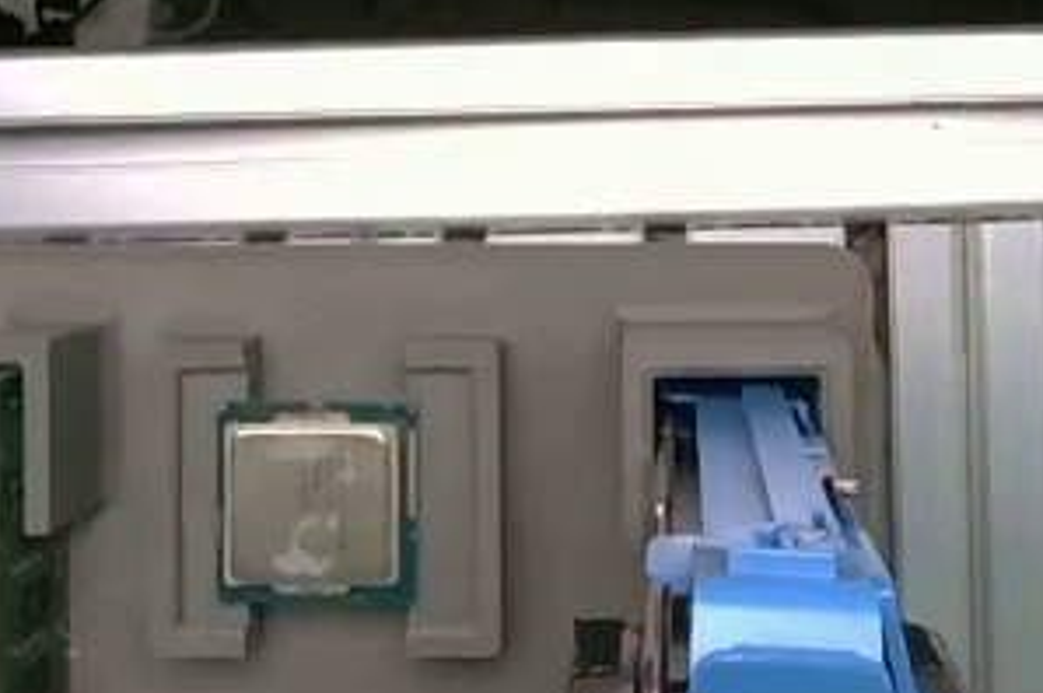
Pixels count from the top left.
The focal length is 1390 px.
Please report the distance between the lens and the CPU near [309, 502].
0.259 m

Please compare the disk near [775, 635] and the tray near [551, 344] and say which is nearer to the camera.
The disk

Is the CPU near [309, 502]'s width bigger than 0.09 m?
No

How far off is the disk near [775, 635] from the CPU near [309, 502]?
0.150 m

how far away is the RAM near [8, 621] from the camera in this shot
0.252 m

